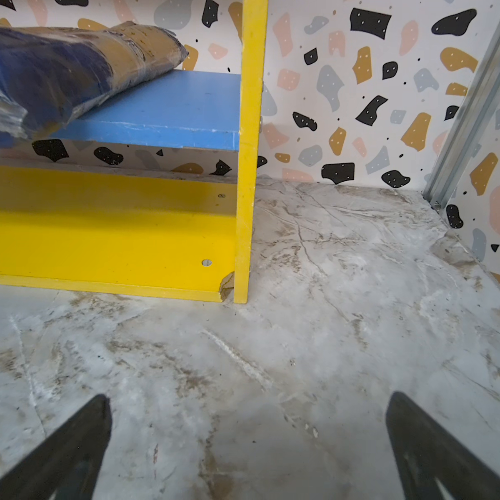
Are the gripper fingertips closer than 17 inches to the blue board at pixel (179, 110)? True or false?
true
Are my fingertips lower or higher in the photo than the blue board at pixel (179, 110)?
lower
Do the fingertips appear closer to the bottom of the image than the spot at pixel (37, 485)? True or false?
false
